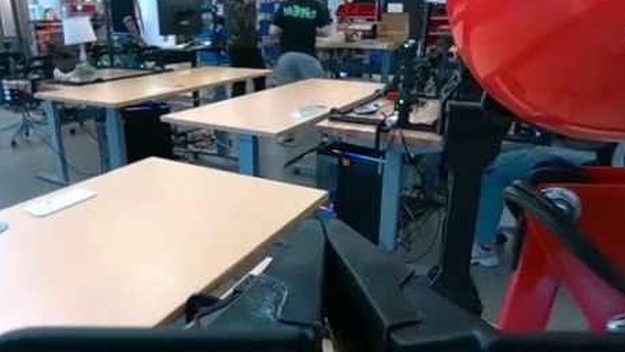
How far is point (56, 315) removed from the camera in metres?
0.793

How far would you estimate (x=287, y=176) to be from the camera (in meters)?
3.516

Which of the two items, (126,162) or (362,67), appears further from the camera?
(362,67)

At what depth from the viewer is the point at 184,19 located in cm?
441.7

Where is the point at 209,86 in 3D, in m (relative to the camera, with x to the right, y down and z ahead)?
(-0.761, -0.654, 3.199)

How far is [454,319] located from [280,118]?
2392mm

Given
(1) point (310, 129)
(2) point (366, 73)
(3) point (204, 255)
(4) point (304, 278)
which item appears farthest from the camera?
(2) point (366, 73)

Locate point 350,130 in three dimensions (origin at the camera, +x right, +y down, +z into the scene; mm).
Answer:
(191, -236, 2315)

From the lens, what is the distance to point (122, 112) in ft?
9.992

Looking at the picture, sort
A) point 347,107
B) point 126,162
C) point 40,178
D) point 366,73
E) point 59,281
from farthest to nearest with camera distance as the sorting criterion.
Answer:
point 366,73 > point 40,178 > point 126,162 > point 347,107 > point 59,281

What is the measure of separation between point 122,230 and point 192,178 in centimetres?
41.6

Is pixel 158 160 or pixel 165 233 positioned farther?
pixel 158 160

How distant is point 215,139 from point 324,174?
125.9 cm

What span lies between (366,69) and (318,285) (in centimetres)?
485.4

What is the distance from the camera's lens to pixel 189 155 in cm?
360.2

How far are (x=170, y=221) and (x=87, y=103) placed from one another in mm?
1911

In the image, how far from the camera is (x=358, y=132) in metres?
2.283

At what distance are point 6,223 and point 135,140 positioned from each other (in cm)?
210.8

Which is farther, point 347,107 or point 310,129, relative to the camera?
point 347,107

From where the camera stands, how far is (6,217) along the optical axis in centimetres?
118.6

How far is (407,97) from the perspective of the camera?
231.0cm

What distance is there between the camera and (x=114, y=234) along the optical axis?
1.105 m

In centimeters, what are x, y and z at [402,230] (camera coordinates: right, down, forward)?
(51.5, 31.5, 261.6)
